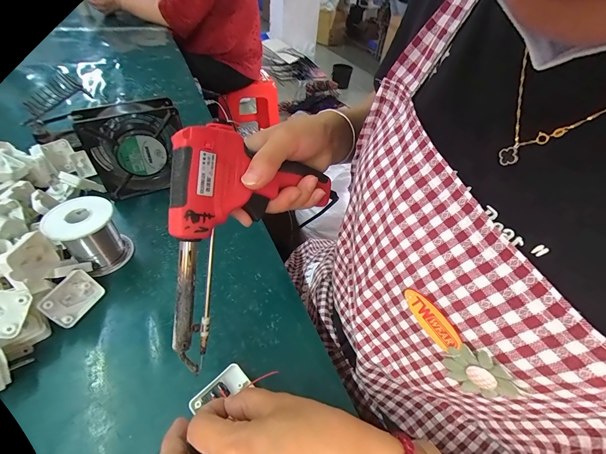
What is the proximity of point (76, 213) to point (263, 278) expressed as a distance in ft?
0.701

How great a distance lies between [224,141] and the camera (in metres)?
0.226

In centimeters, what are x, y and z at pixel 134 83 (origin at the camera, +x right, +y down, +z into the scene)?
(-39.8, -33.9, 69.2)

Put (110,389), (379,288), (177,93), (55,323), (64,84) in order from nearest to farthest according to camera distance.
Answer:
1. (379,288)
2. (110,389)
3. (55,323)
4. (64,84)
5. (177,93)

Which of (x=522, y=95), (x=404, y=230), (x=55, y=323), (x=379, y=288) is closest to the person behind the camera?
(x=522, y=95)

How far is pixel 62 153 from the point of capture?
17.76 inches

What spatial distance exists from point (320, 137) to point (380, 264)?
129 mm

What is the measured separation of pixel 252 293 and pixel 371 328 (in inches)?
6.01

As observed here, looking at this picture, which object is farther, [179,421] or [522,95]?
[179,421]

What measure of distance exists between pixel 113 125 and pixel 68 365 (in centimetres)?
28.9

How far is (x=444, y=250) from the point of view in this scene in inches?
6.71

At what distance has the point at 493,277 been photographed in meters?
0.150

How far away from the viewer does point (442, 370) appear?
0.183 metres

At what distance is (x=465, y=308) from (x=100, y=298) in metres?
0.342

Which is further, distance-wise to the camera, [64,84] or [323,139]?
[64,84]

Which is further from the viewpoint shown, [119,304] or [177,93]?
[177,93]

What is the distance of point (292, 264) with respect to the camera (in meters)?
0.527

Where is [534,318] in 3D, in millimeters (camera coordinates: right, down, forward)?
(107, 42, 136)

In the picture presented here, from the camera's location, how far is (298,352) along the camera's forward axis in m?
0.286

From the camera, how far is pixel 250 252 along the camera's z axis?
1.223 ft

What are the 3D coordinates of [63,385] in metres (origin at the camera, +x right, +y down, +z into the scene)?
(-0.208, 0.138, 0.255)

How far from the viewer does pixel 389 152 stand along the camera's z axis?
0.693 feet

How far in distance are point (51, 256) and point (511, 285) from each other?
38.7 centimetres
